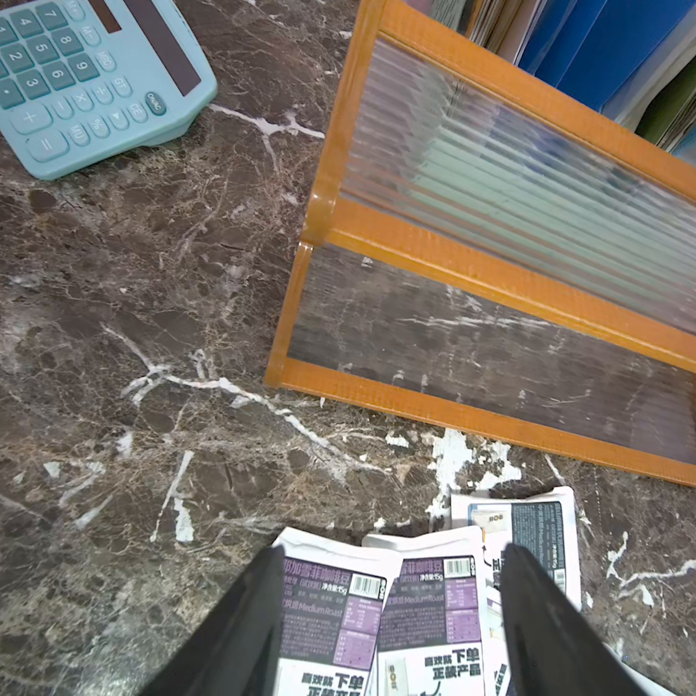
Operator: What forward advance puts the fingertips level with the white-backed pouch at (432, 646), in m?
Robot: 0.100m
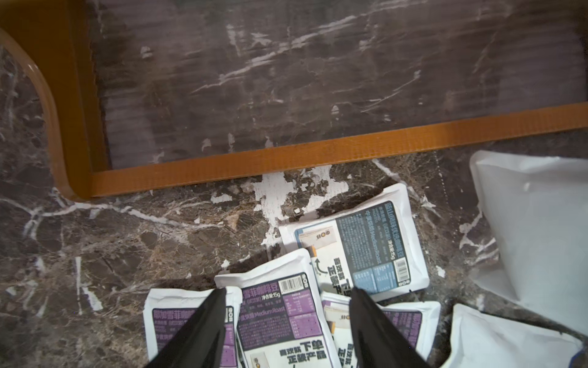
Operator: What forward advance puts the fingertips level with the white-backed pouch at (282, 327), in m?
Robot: 0.052m
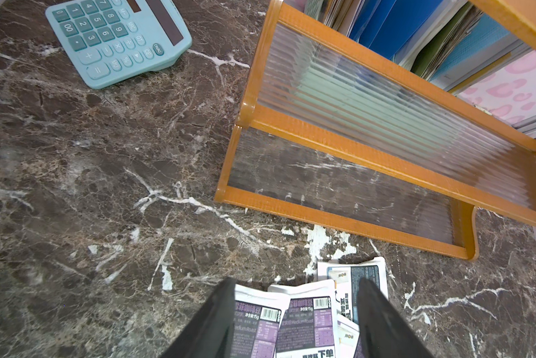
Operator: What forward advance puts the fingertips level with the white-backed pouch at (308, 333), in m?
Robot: 0.110m
